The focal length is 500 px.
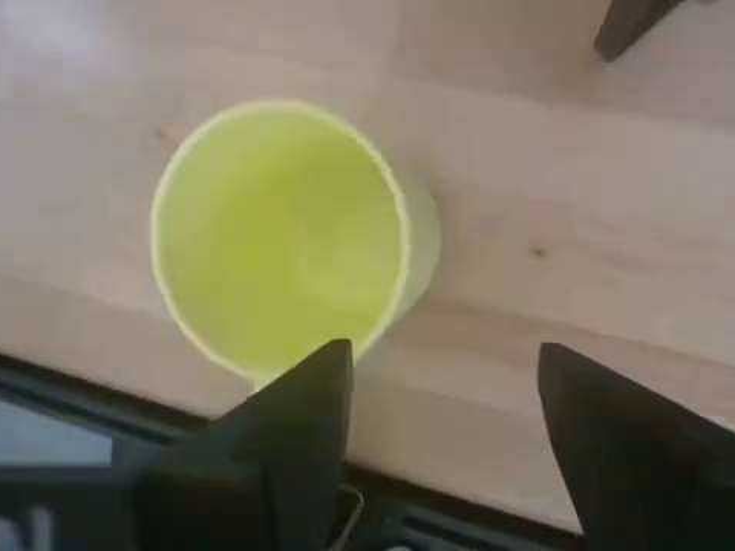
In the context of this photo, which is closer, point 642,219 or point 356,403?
point 642,219

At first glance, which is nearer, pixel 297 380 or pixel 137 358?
pixel 297 380

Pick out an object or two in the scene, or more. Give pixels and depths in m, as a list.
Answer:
- yellow-green mug [284, 230]: 0.231 m

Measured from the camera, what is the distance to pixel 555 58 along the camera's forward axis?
0.677 feet

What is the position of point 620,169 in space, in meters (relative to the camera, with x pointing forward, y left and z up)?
(0.203, -0.108, 0.045)

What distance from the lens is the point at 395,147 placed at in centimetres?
23.0

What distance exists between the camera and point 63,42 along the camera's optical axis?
0.905 feet

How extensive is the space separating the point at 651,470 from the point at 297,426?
1.87 inches

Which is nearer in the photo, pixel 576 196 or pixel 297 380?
pixel 297 380

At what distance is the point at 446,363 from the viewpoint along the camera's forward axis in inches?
9.24

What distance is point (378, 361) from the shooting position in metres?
0.24

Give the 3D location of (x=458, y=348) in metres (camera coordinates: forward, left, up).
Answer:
(0.232, -0.043, -0.034)

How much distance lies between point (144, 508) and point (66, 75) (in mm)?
308

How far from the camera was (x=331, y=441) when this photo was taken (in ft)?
0.28

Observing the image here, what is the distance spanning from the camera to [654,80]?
19.6cm

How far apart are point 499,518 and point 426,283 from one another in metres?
0.12

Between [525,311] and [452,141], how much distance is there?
0.08m

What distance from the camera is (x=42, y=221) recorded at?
293mm
